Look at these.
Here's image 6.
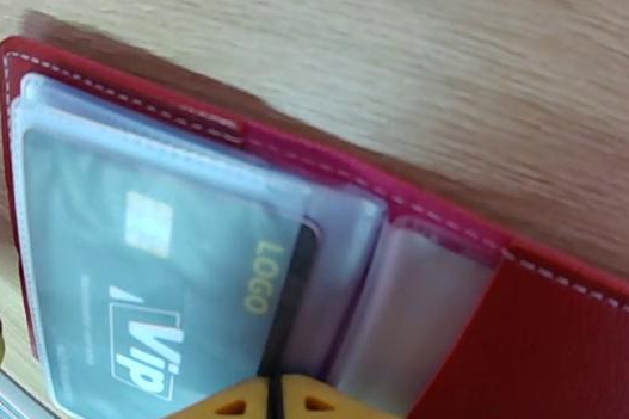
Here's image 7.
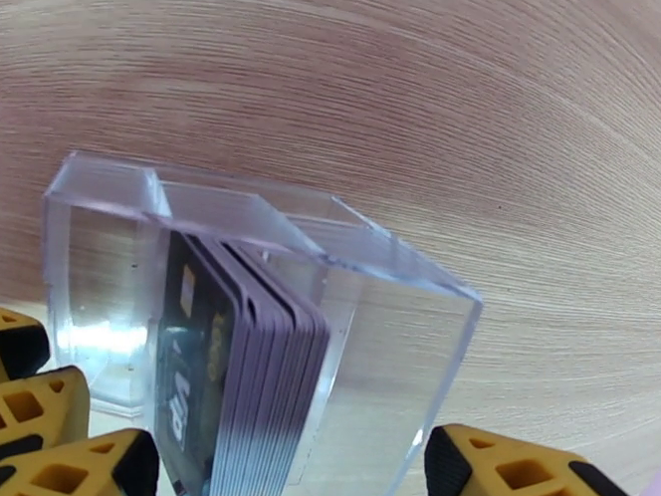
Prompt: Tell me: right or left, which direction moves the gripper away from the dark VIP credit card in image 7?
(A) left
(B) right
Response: (B) right

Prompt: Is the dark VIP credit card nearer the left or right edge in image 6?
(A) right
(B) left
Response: (B) left

